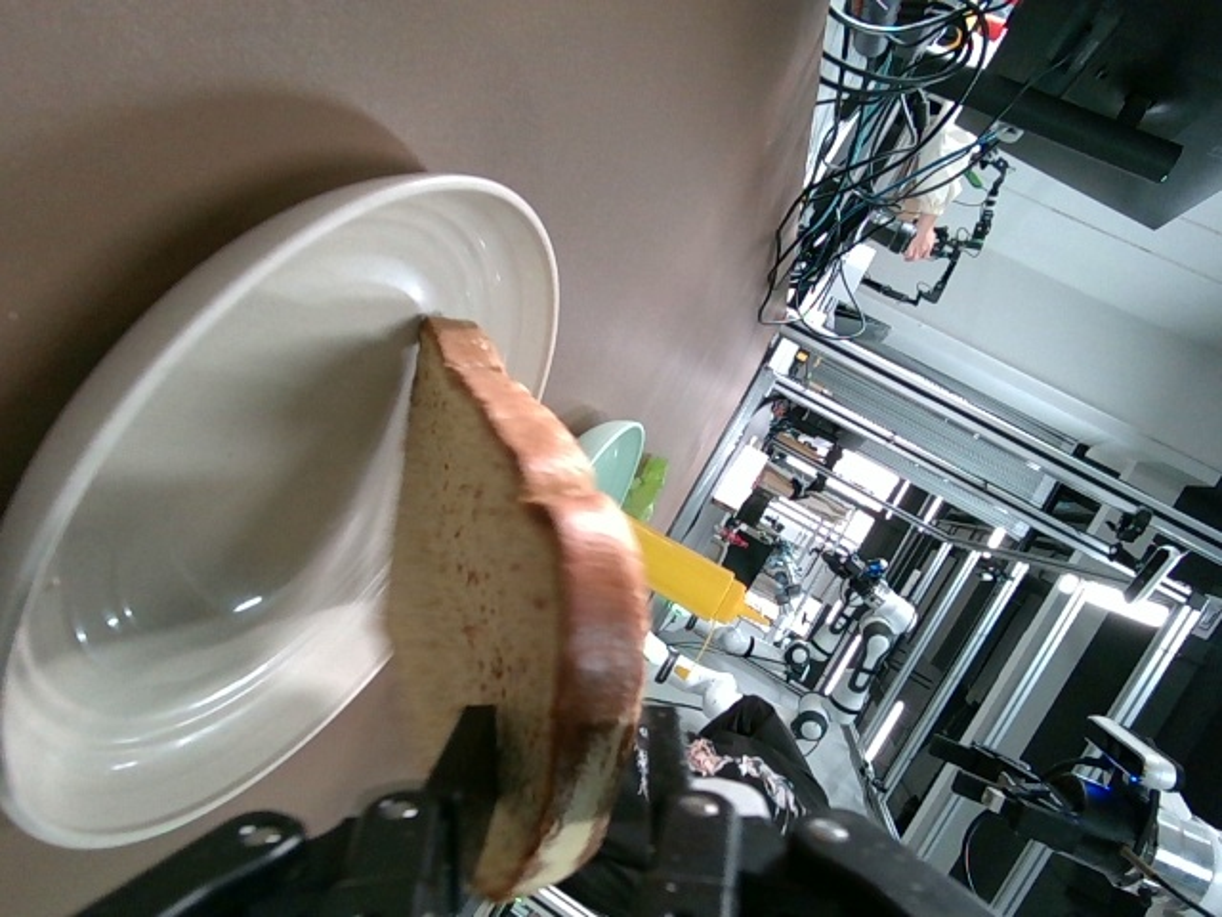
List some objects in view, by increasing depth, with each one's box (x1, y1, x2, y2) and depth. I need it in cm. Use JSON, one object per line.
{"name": "white plate", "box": [0, 176, 558, 846], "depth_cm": 18.6}
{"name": "light green bowl", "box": [579, 420, 645, 504], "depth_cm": 52.5}
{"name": "black monitor", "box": [985, 0, 1222, 227], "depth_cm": 72.2}

